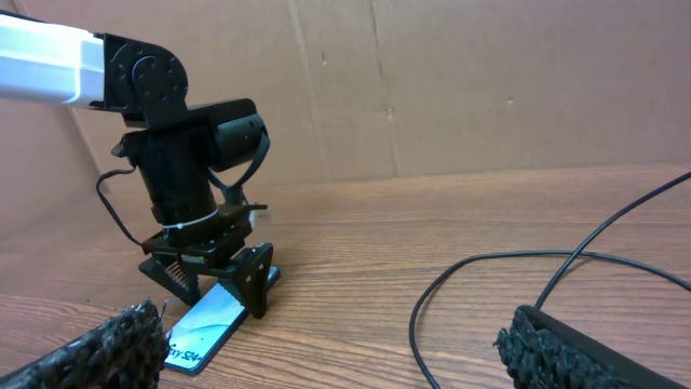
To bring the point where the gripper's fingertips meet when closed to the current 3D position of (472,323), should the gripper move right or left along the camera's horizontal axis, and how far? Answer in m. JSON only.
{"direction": "right", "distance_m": 0.118}

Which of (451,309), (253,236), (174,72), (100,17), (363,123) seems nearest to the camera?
(174,72)

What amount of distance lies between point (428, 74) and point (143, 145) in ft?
1.404

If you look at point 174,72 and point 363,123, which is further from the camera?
point 363,123

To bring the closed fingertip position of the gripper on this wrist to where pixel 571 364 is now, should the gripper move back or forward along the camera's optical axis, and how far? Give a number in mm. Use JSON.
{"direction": "back", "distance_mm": 24}

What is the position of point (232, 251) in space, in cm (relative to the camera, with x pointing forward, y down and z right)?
(34.7, 5.7, -10.9)

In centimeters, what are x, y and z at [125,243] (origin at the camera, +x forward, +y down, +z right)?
(64.1, 9.3, -39.9)

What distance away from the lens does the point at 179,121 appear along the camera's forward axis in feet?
0.992

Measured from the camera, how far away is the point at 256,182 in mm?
781

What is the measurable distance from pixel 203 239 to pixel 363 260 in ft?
0.632

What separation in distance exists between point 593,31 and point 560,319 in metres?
0.391

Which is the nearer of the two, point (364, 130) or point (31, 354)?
point (31, 354)

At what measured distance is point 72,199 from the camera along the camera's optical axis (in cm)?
94.9

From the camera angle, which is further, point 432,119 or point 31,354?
point 432,119

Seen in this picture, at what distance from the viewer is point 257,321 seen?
1.243ft

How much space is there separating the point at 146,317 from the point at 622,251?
434 millimetres

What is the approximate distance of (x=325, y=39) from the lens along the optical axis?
0.595 m

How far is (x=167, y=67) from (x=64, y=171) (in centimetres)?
88.1

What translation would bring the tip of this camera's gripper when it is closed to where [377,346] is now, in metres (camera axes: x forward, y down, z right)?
(0.222, 0.104, 0.032)

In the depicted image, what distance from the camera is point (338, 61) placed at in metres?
0.602

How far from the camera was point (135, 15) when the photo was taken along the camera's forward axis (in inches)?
27.82

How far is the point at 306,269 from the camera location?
44.8 cm

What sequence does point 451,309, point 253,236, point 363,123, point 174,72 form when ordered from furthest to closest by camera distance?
1. point 363,123
2. point 253,236
3. point 451,309
4. point 174,72

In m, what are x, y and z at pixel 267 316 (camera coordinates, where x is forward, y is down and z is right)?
(0.383, 0.134, -0.082)

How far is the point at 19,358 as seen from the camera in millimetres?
409

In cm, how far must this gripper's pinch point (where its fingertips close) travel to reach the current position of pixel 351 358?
24.4

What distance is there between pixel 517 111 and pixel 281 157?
44.4cm
